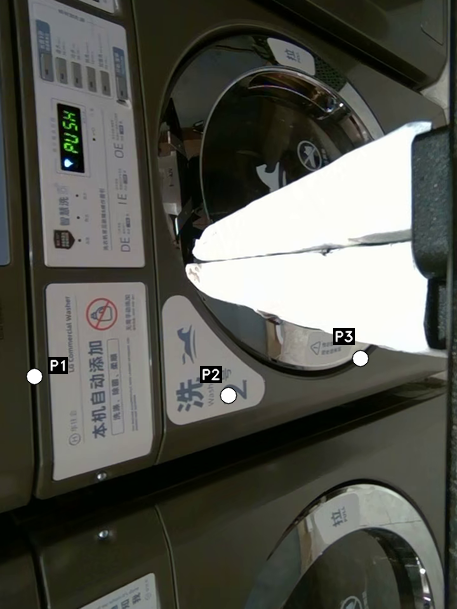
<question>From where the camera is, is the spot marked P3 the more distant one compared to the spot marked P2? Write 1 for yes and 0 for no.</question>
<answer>1</answer>
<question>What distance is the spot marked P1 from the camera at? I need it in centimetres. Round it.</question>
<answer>38 centimeters</answer>
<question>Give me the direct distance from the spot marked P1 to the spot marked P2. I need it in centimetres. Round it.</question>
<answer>23 centimeters</answer>
